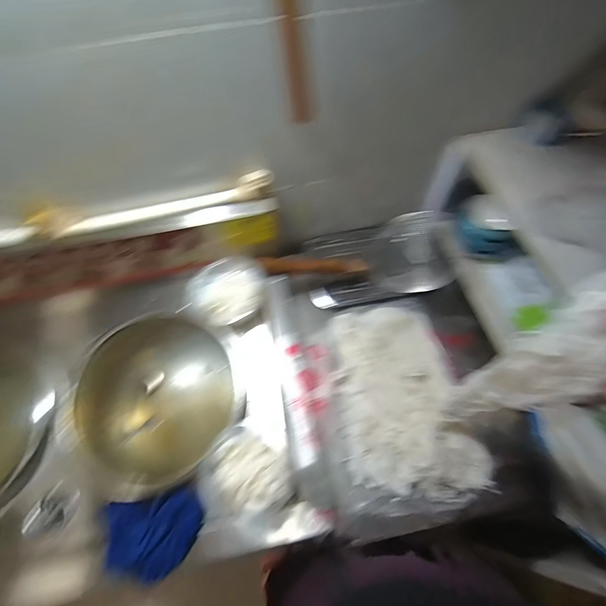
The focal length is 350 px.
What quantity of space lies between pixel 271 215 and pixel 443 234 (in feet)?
1.33

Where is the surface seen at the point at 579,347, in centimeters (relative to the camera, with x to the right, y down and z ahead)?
(24.4, 3.9, 30.9)

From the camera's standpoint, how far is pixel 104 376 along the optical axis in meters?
0.66

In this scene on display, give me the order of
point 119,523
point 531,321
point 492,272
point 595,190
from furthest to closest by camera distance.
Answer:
1. point 492,272
2. point 531,321
3. point 595,190
4. point 119,523

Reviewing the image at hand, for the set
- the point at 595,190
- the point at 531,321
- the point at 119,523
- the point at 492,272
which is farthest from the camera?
the point at 492,272

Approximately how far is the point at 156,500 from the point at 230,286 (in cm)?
38.7

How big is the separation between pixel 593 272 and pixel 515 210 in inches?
6.91

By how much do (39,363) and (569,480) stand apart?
104.9cm

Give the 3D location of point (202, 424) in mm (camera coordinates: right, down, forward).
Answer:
(-252, 304, 876)

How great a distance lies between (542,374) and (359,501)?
0.41 meters

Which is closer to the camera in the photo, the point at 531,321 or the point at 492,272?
the point at 531,321

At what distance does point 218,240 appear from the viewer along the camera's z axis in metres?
0.70

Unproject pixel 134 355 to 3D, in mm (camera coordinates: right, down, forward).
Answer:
(-333, 104, 691)

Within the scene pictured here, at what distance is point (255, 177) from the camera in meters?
0.67

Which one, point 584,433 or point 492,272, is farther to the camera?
point 492,272

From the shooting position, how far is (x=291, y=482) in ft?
1.88

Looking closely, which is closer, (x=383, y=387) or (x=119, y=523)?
(x=119, y=523)

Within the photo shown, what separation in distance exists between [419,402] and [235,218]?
500 millimetres

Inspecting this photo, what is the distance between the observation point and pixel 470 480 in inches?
24.78

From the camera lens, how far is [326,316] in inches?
31.67

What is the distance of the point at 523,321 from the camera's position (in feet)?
2.34

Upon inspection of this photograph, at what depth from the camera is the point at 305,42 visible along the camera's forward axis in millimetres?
481

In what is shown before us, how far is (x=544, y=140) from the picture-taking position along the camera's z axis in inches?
25.77
